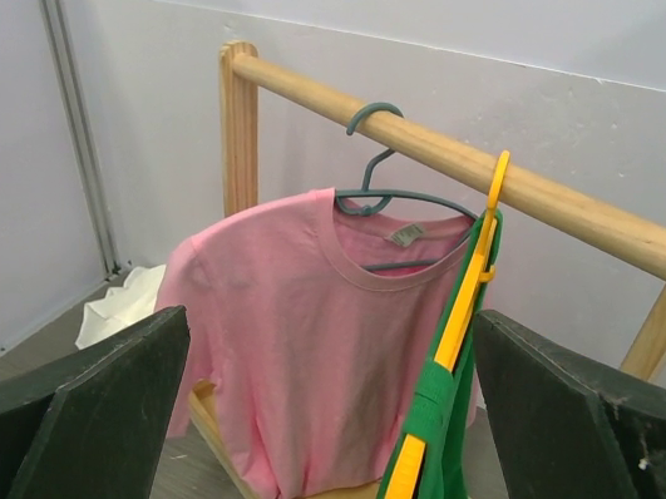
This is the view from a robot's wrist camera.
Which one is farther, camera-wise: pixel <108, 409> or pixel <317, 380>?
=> Pixel <317, 380>
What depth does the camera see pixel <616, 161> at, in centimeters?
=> Around 61.8 centimeters
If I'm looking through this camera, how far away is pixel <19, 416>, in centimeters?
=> Around 7.1 centimeters
